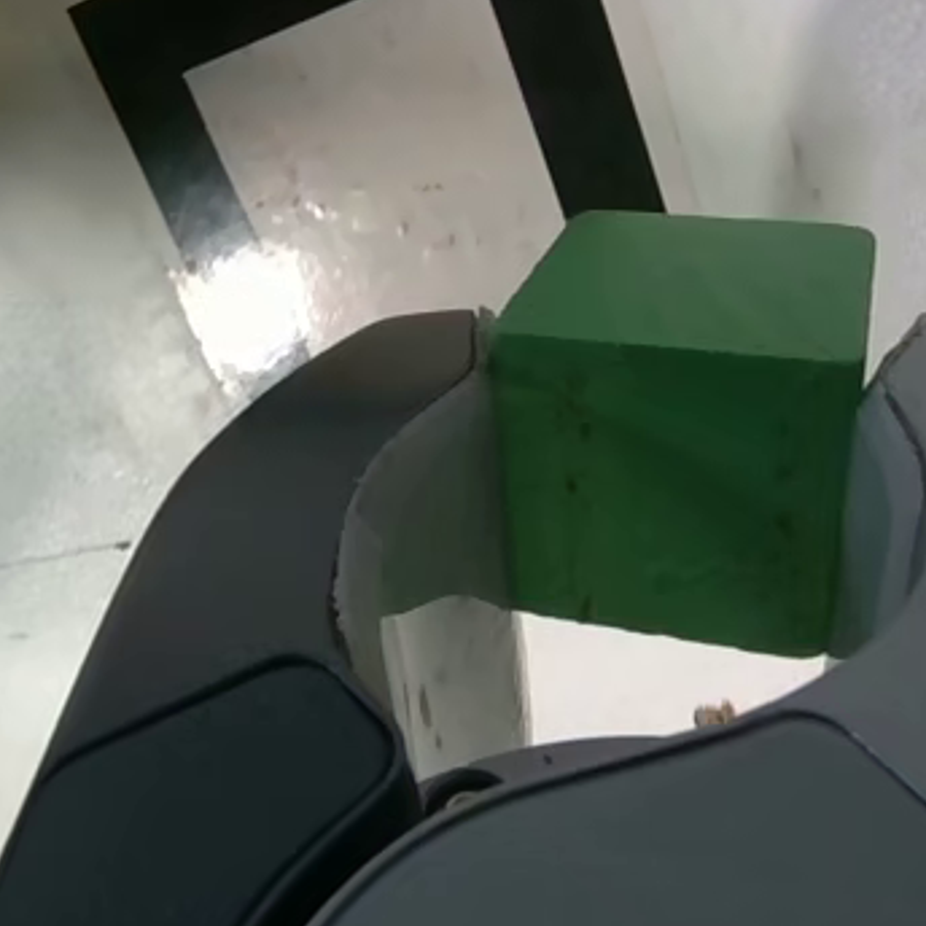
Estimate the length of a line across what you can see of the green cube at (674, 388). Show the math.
Actual size ≈ 4.9 cm
Endpoints: (644, 631), (695, 219)
Size in pixels = √((695 − 644)² + (631 − 219)²) = 415 px
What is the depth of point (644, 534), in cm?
11.2
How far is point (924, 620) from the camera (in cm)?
6.8
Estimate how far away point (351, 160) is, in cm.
19.6
